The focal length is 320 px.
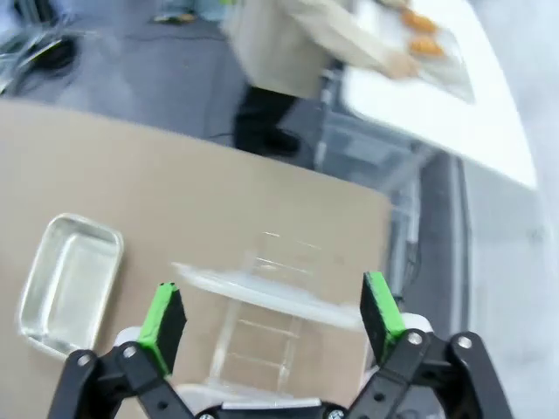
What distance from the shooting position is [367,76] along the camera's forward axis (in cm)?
64.8

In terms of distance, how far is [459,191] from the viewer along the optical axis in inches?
66.74

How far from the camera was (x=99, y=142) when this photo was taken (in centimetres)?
48.2

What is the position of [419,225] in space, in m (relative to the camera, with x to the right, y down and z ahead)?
(0.742, 0.049, 1.574)

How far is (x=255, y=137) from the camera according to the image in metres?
1.14

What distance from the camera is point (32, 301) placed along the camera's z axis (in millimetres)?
360

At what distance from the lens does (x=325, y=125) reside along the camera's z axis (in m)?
1.53

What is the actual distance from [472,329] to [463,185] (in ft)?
2.81

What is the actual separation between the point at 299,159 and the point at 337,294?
1.19 meters

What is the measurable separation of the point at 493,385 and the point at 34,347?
1.745 feet

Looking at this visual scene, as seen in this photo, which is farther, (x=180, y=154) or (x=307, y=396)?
(x=180, y=154)

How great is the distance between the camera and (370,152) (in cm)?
159.6

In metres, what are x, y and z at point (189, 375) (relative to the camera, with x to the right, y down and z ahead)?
(-0.121, 0.215, 0.380)

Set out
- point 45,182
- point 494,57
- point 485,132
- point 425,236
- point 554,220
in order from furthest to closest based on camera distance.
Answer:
point 425,236 > point 554,220 > point 494,57 > point 485,132 > point 45,182

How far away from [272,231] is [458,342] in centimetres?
39.9

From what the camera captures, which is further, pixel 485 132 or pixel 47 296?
pixel 485 132

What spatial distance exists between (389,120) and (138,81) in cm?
154.6

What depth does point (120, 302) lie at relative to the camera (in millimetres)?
399

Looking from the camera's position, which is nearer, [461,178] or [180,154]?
[180,154]

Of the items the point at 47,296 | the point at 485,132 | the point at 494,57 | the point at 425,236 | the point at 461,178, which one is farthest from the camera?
the point at 461,178

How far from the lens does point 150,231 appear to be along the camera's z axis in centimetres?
44.4

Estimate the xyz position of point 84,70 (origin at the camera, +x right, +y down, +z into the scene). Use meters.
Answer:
(-1.222, -0.915, 1.576)

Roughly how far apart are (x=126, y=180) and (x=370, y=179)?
135.1 centimetres
